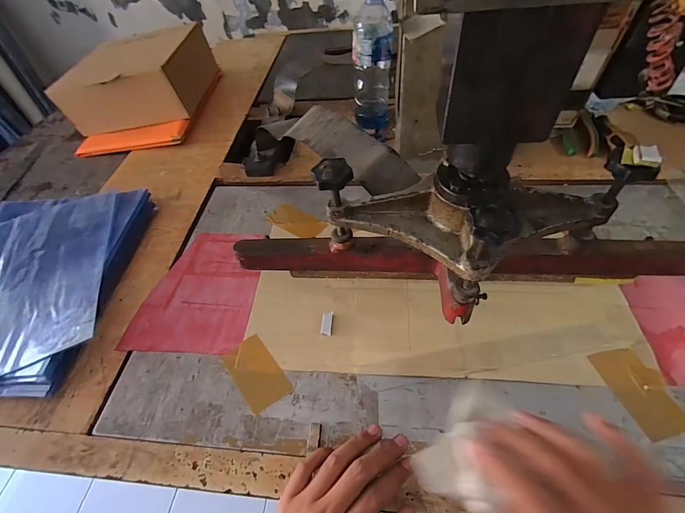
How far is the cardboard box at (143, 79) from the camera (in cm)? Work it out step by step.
Edge pixels: (53, 103), (217, 63)
True size ≈ 37.7 cm
Size in the image = √((217 − 53)² + (103 − 63)²) = 169 px
Focal length ≈ 330 px
Depth = focal length × true size / size in the image = 330 × 37.7 / 169 = 73.6 cm
